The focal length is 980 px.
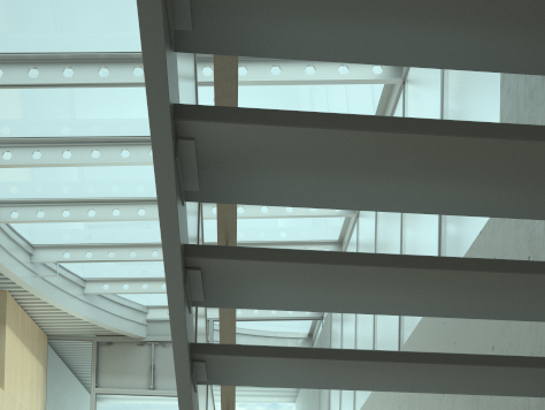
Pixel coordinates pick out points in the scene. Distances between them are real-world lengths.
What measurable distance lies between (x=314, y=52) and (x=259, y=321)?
15.2 metres

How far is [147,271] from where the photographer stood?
15.5 metres

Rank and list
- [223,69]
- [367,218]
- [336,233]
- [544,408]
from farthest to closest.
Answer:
[336,233] > [367,218] > [544,408] > [223,69]

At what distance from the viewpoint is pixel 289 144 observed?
102 inches

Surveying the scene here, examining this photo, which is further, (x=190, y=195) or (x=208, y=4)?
(x=190, y=195)

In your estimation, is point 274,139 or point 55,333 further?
point 55,333

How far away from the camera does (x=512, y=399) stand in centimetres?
480

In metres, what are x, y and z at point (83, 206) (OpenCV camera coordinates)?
(-2.29, 0.05, 12.71)

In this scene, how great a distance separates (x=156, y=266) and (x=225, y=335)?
34.9 ft

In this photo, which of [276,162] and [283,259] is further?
[283,259]

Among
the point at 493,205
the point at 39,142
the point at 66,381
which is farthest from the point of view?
the point at 66,381

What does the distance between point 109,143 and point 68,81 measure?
1699 millimetres

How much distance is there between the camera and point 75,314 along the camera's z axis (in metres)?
15.7

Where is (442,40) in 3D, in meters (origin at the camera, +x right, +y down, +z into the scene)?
(0.38, -0.35, 2.46)

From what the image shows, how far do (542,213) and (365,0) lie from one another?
3.03 ft

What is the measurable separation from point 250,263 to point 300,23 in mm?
735

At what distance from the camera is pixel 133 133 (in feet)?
36.0

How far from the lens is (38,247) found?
46.8 feet

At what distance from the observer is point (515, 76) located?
5434 millimetres

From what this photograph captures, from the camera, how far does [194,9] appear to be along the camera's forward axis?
2395 millimetres

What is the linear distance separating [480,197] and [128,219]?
1010cm

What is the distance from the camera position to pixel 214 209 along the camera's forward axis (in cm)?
1311

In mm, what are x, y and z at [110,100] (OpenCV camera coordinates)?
(-1523, -902, 10294)
